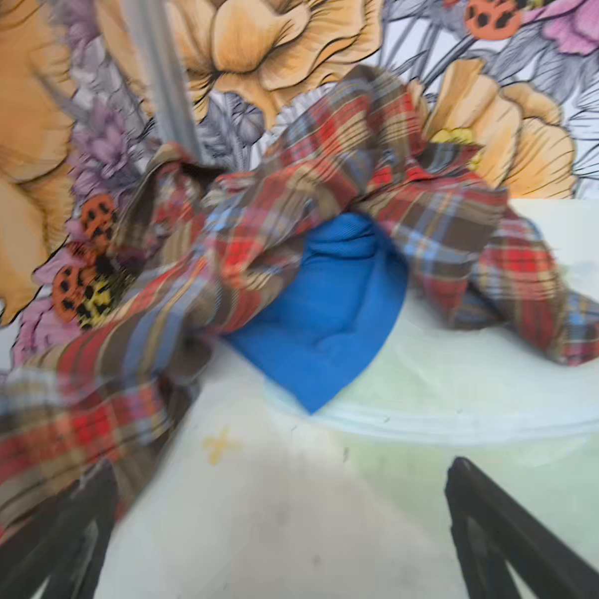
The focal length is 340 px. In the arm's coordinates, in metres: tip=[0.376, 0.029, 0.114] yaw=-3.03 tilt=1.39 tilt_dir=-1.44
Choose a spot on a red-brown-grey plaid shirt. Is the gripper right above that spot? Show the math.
Red-brown-grey plaid shirt: pixel (179, 321)
Going straight down, the gripper lands at: (306, 595)
Gap right in the image ≈ -0.051 m
Gap up in the image ≈ 0.079 m
Image right, in the arm's axes = (cos(yaw), sin(yaw)) = (cos(-3.03), sin(-3.03)) = (-0.994, -0.111)
Image up, in the arm's axes = (-sin(yaw), cos(yaw)) = (0.111, -0.994)
Move = gap right × image right + gap up × image up = -0.051 × (-0.994, -0.111) + 0.079 × (0.111, -0.994) = (0.059, -0.073) m
New position = tip + move = (0.376, 0.029) + (0.059, -0.073) = (0.435, -0.044) m
Length of the move = √(0.059² + (-0.073)²) = 0.094 m
Lined up (within 0.02 m)? 0.094 ≥ 0.02, so no
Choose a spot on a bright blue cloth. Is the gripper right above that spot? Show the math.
Bright blue cloth: pixel (334, 311)
Going straight down, the gripper lands at: (306, 595)
Gap right in the image ≈ 0.035 m
Gap up in the image ≈ 0.166 m
Image right, in the arm's axes = (cos(yaw), sin(yaw)) = (cos(-3.03), sin(-3.03)) = (-0.994, -0.111)
Image up, in the arm's axes = (-sin(yaw), cos(yaw)) = (0.111, -0.994)
Move = gap right × image right + gap up × image up = 0.035 × (-0.994, -0.111) + 0.166 × (0.111, -0.994) = (-0.016, -0.169) m
New position = tip + move = (0.376, 0.029) + (-0.016, -0.169) = (0.360, -0.140) m
Length of the move = √((-0.016)² + (-0.169)²) = 0.170 m
Lined up (within 0.02 m)? 0.170 ≥ 0.02, so no
